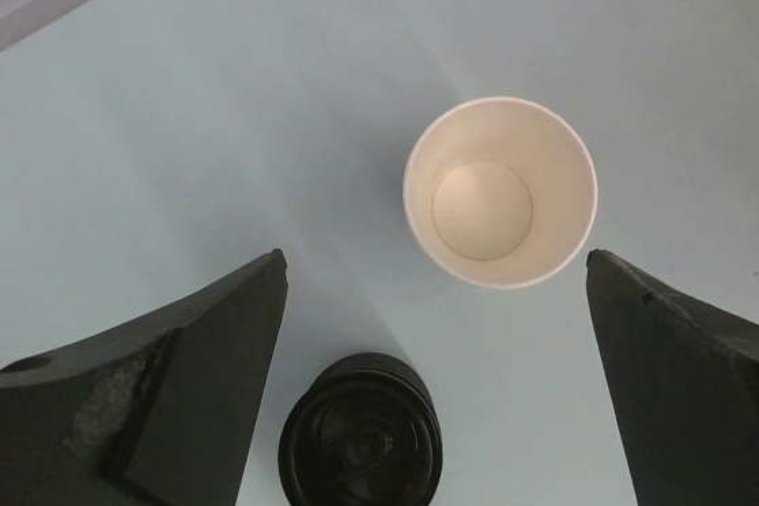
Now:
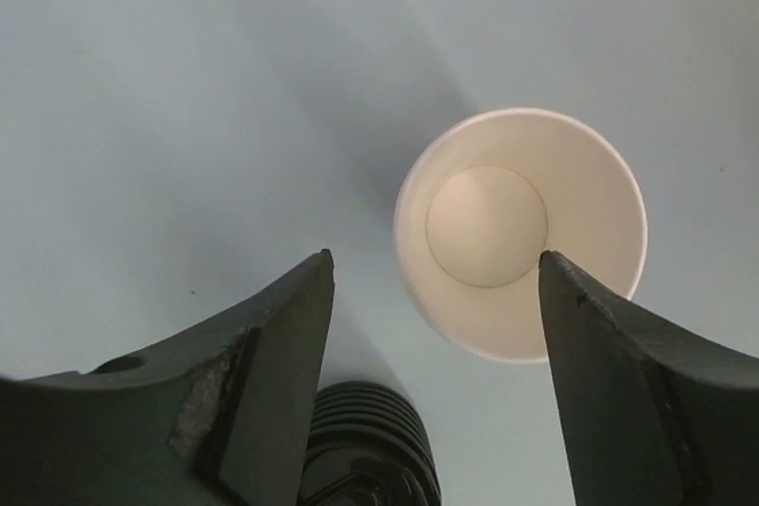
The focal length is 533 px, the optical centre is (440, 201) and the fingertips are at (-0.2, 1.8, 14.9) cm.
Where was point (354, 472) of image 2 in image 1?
[367, 416]
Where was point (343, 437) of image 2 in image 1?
[356, 388]
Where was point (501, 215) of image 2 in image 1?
[493, 202]
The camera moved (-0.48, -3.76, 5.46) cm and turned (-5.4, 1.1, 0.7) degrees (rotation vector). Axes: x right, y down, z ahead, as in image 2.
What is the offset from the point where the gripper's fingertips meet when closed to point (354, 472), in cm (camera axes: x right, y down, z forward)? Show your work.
Same point in image 1: (367, 416)
Lens distortion: small
Corrected for the turn = (367, 416) rotated by (5.4, -1.1, -0.7) degrees = (361, 361)
Disparity in y = 361 - 472 = -111 px
Pixels from centre = 361 - 201 = 160 px
Depth = (focal length * move down - pixels from centre * move ahead) / disparity = (533 * (-3.76) - 160 * 5.46) / (-111) = (-2004.08 - 873.6) / (-111) = -2877.68 / (-111) = 25.9 cm
Right of the camera = (x - centre x) * depth / focal length = (354 - 440) * 25.9 / 533 = -4.2 cm
Down from the camera = (y - centre y) * depth / focal length = (472 - 201) * 25.9 / 533 = 13.2 cm
Offset = (right, down, depth) - fingertips = (-4.2, 13.2, 25.9) - (-0.2, 1.8, 14.9) = (-4.0, 11.4, 11.0) cm
Between the fingers? no
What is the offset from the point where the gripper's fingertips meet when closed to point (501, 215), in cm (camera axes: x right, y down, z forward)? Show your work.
Same point in image 1: (493, 202)
Lens distortion: small
Corrected for the turn = (493, 202) rotated by (5.4, -1.1, -0.7) degrees = (483, 151)
Disparity in y = 151 - 215 = -64 px
Pixels from centre = 151 - 201 = -50 px
Depth = (focal length * move down - pixels from centre * move ahead) / disparity = (533 * (-3.76) - (-50) * 5.46) / (-64) = (-2004.08 - (-273)) / (-64) = -1731.08 / (-64) = 27.0 cm
Right of the camera = (x - centre x) * depth / focal length = (501 - 440) * 27.0 / 533 = 3.1 cm
Down from the camera = (y - centre y) * depth / focal length = (215 - 201) * 27.0 / 533 = 0.7 cm
Offset = (right, down, depth) - fingertips = (3.1, 0.7, 27.0) - (-0.2, 1.8, 14.9) = (3.3, -1.1, 12.1) cm
Between the fingers? no
